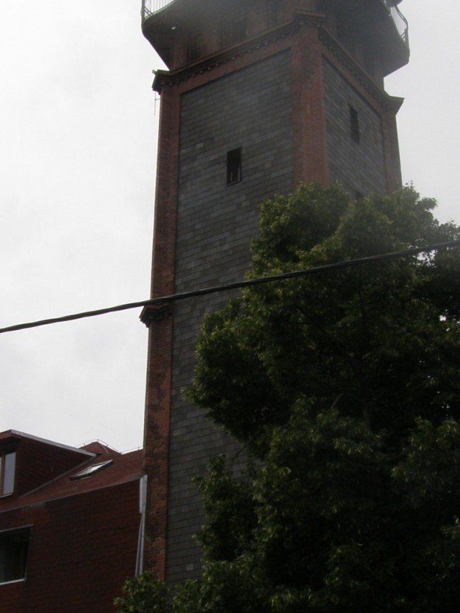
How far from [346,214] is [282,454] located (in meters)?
4.08

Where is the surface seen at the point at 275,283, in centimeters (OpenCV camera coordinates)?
(69, -35, 1816)

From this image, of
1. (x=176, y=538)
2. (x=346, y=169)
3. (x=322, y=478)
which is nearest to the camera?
(x=322, y=478)

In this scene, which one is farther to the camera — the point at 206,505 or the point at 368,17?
the point at 368,17

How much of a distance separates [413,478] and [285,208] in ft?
18.2

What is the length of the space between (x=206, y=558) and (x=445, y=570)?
4445 mm

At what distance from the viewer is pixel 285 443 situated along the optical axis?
16.9m

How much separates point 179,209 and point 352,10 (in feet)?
27.4

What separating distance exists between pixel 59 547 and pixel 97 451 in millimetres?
9524

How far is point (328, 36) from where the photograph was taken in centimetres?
3199

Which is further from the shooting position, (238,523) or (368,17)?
(368,17)

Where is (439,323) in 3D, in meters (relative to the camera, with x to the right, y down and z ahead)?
(3.15, 0.26, 17.88)

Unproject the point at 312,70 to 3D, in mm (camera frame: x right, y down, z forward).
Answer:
(2116, -6097, 30852)

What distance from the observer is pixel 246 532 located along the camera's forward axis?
18653 mm

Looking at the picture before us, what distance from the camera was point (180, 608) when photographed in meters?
17.7

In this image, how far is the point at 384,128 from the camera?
34365mm

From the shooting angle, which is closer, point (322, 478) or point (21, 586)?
point (322, 478)

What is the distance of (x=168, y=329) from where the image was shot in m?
29.3

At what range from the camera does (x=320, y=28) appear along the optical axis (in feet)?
104

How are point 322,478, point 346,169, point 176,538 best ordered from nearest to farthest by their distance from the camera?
point 322,478
point 176,538
point 346,169

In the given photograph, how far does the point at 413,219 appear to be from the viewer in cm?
1906

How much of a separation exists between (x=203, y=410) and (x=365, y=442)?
37.0 ft

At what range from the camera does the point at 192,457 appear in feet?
89.2
